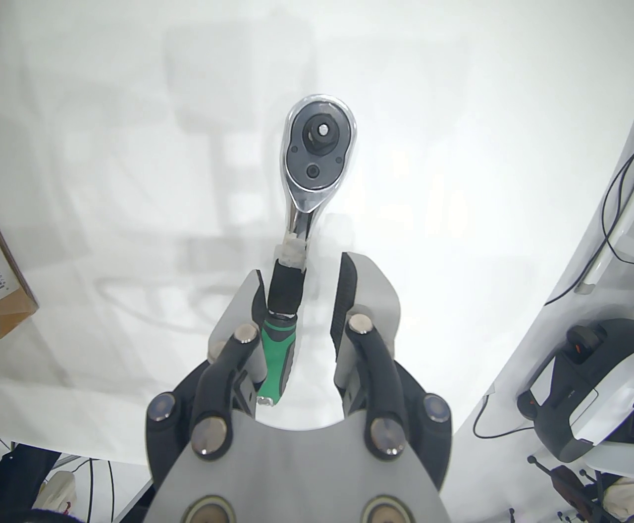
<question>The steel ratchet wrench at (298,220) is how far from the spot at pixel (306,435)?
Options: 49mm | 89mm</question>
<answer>89mm</answer>
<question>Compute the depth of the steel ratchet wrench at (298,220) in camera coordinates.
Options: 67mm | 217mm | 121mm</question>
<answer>121mm</answer>
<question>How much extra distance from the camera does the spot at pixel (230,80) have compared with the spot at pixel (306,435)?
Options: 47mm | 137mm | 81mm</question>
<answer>47mm</answer>
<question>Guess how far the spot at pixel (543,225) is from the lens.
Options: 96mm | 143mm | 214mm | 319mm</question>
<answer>143mm</answer>
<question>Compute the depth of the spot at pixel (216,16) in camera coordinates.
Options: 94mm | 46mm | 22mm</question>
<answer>94mm</answer>
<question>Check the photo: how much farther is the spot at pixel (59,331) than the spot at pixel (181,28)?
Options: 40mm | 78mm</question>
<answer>78mm</answer>
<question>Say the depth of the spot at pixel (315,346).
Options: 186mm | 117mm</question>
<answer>186mm</answer>
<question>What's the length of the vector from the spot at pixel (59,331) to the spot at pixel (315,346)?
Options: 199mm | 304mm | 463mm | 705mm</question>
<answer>199mm</answer>
